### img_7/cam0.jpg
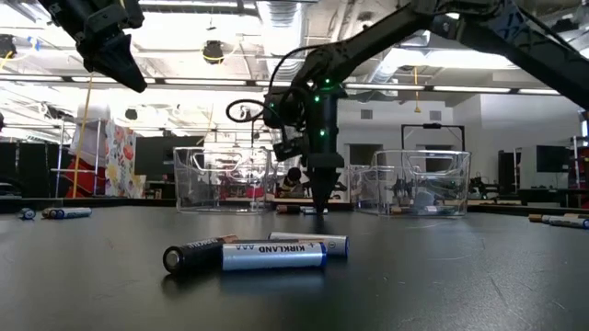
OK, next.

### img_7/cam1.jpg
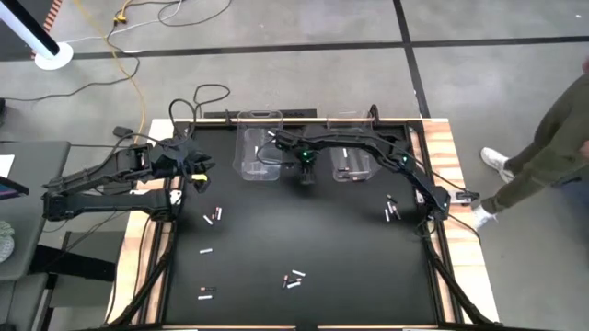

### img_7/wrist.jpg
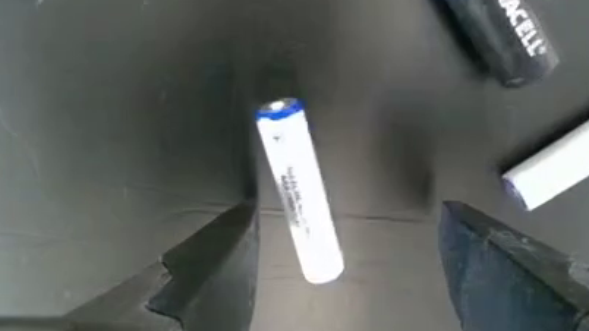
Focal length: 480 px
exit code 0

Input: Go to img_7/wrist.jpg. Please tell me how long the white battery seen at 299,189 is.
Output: 1.8 inches
